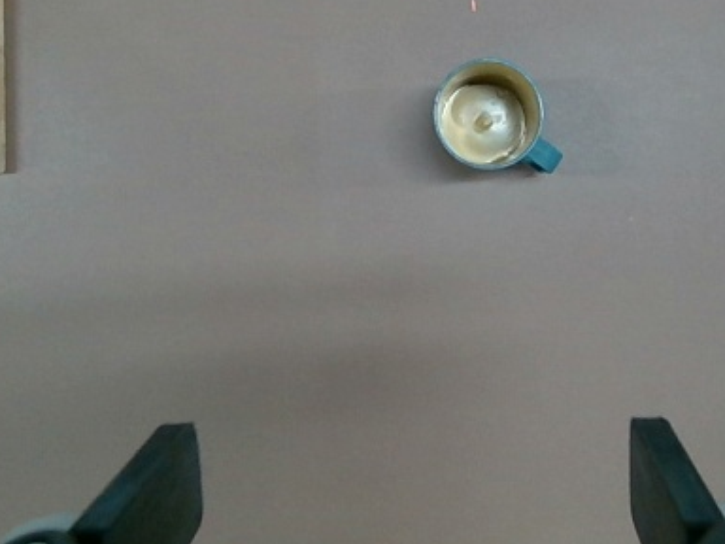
the handle at (544,155) left/right of gripper	Right.
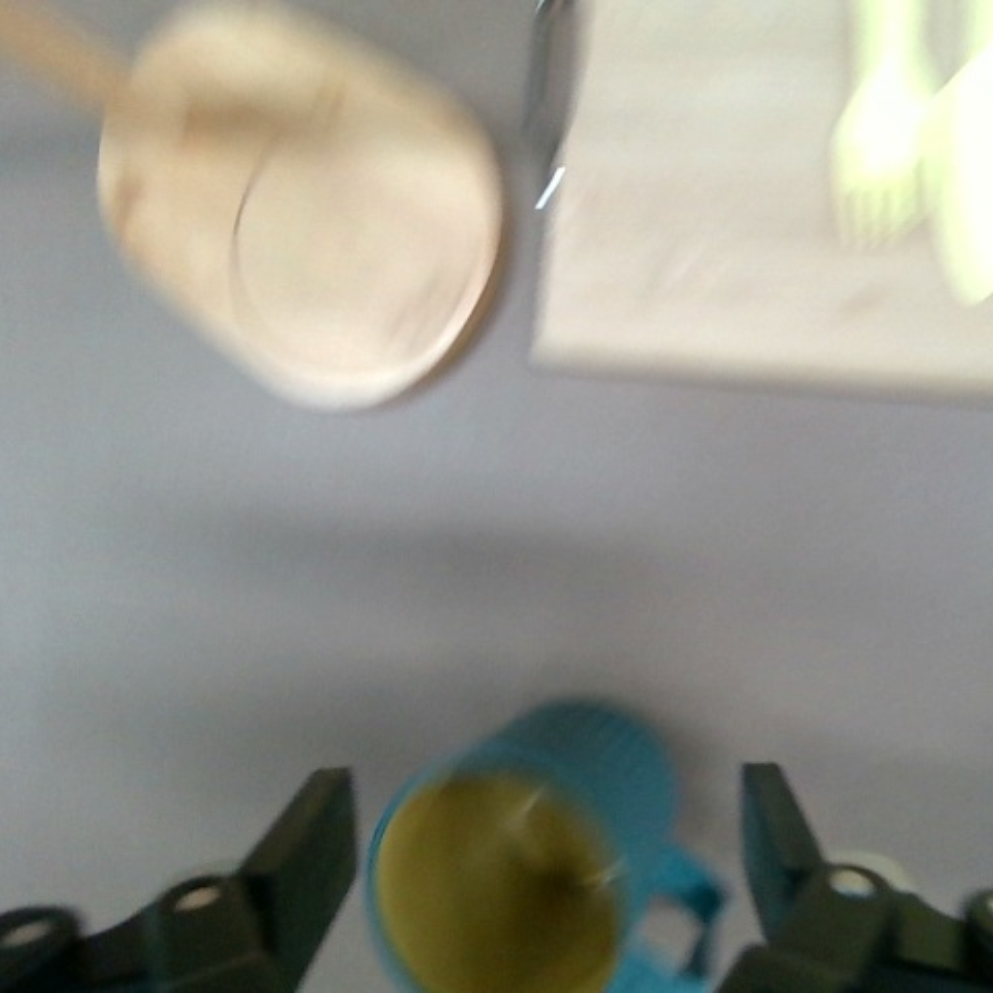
the handle at (681,867) left/right of gripper	Right.
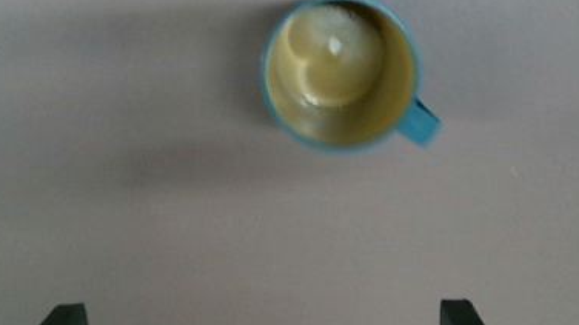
the handle at (418,123) left/right of gripper	Right.
